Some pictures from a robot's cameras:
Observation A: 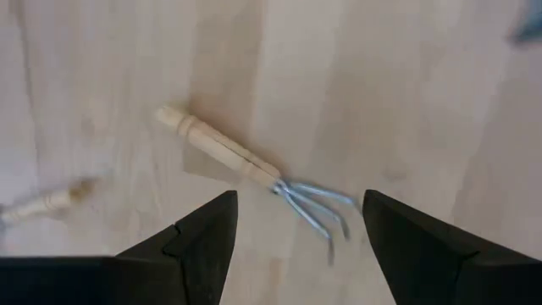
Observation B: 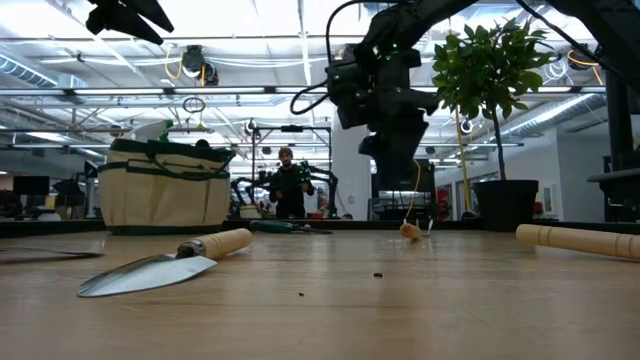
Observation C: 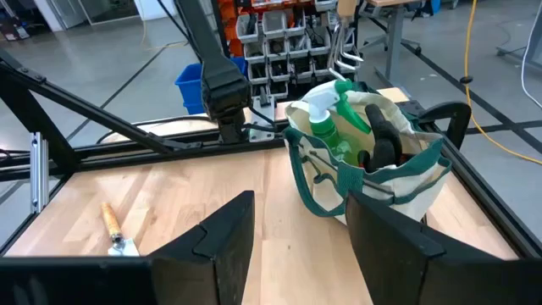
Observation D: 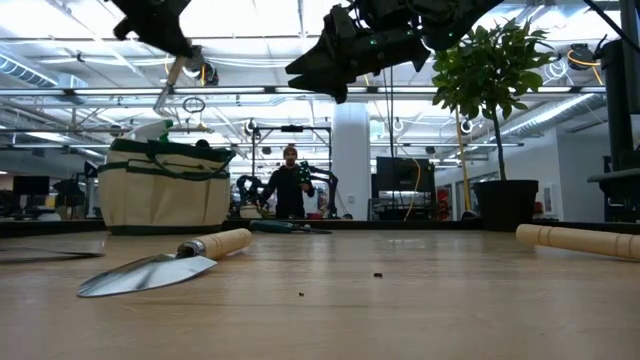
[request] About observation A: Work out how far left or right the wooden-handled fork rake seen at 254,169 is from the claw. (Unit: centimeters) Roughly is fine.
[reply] Maybe 2cm left.
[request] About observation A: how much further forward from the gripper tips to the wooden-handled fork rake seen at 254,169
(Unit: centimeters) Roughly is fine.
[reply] That'd be 8cm.
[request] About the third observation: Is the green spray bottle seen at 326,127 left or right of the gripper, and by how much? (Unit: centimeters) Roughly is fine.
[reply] About 6cm right, I think.
